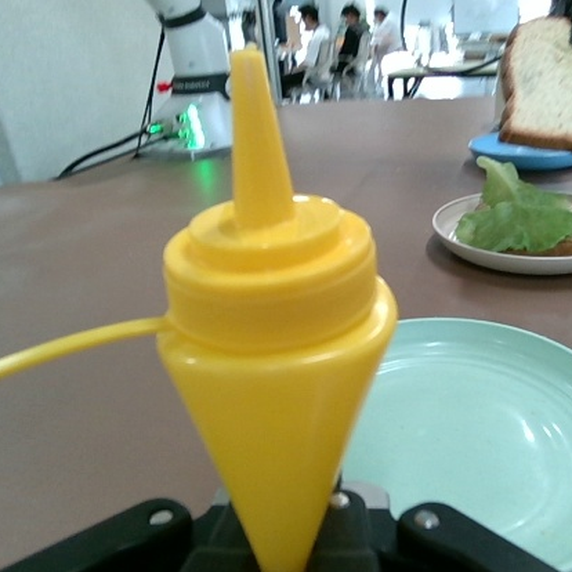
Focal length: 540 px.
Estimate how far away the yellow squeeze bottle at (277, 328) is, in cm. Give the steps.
Real span ≈ 3.8 cm
Edges: (167, 290), (377, 363)
Apparent span = √((377 - 167)² + (363 - 290)²) = 222 px
Distance from the camera = focal length · real span / apparent span = 540 · 3.8 / 222 = 9.2 cm
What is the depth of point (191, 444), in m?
0.310
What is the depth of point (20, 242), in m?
0.651
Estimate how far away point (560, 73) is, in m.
0.552
